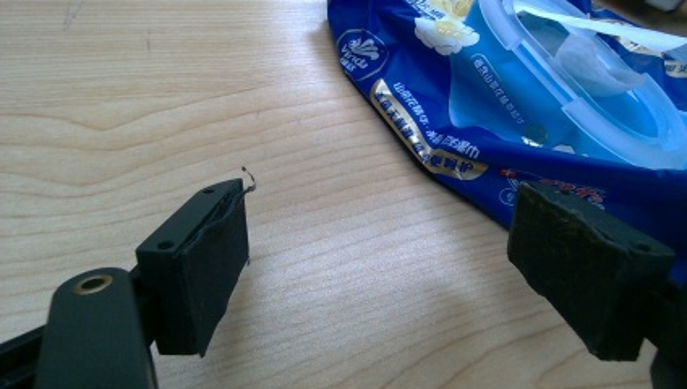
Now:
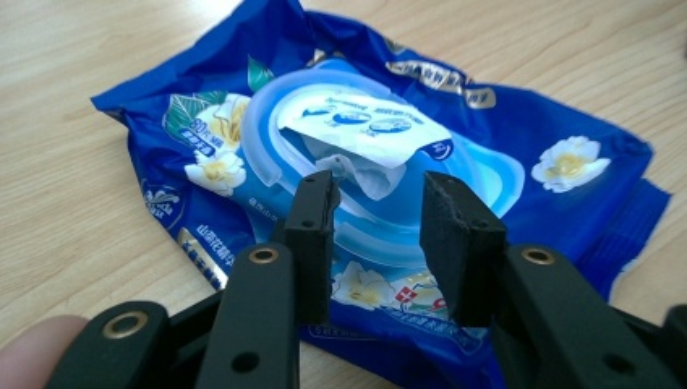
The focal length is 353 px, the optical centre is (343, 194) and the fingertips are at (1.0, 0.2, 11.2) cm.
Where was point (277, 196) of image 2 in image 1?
[506, 64]
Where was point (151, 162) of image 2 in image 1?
[375, 10]
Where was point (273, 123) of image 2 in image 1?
[506, 7]
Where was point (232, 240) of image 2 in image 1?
[426, 104]
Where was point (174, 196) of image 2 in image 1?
[375, 52]
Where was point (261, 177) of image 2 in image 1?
[500, 40]
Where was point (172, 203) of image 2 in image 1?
[369, 59]
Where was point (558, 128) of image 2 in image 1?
out of view
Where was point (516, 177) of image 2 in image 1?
out of view
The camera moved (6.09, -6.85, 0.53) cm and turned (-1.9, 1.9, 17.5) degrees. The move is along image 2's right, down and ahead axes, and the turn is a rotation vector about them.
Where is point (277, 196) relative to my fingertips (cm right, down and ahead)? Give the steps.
In image 1: (506, 64)
Lens distortion: small
Corrected for the turn = (506, 64) rotated by (1.9, -1.9, -17.5) degrees = (446, 11)
Shift in y = 11 - 196 = -185 px
Pixels from centre = 11 - 194 = -183 px
Depth = (focal length · move down - pixels from centre · move ahead) / shift = (353 · (-6.85) - (-183) · 0.53) / (-185) = (-2418.05 - (-96.99)) / (-185) = -2321.06 / (-185) = 12.5 cm
Right of the camera = (x - centre x) · depth / focal length = (277 - 343) · 12.5 / 353 = -2.3 cm
Down from the camera = (y - centre y) · depth / focal length = (196 - 194) · 12.5 / 353 = 0.1 cm
Offset = (right, down, depth) - fingertips = (-2.3, 0.1, 12.5) - (1.0, 0.2, 11.2) = (-3.3, -0.1, 1.3) cm
Is that point where the fingertips would close? maybe
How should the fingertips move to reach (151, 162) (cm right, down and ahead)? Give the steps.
In image 1: (375, 10)
Lens distortion: small
Corrected for the turn = (375, 10) rotated by (1.9, -1.9, -17.5) degrees = (304, -4)
Shift in y = -4 - 162 = -166 px
Pixels from centre = -4 - 194 = -198 px
Depth = (focal length · move down - pixels from centre · move ahead) / shift = (353 · (-6.85) - (-198) · 0.53) / (-166) = (-2418.05 - (-104.94)) / (-166) = -2313.11 / (-166) = 13.9 cm
Right of the camera = (x - centre x) · depth / focal length = (151 - 343) · 13.9 / 353 = -7.6 cm
Down from the camera = (y - centre y) · depth / focal length = (162 - 194) · 13.9 / 353 = -1.3 cm
Offset = (right, down, depth) - fingertips = (-7.6, -1.3, 13.9) - (1.0, 0.2, 11.2) = (-8.6, -1.5, 2.7) cm
Is that point where the fingertips would close? no
